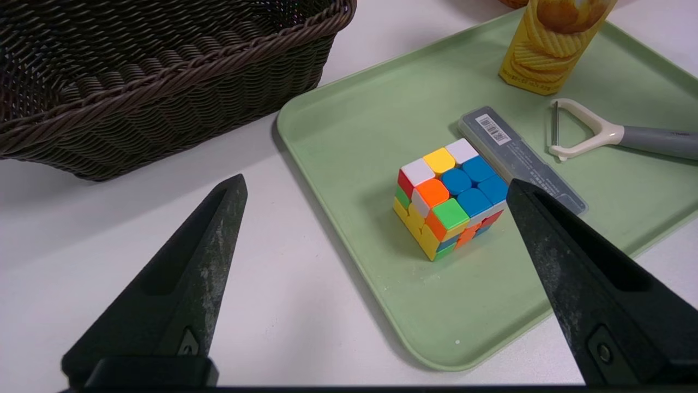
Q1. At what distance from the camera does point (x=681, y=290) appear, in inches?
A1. 9.9

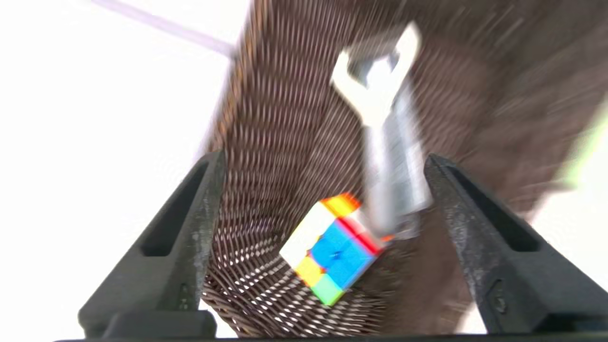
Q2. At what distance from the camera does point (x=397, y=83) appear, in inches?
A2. 10.0

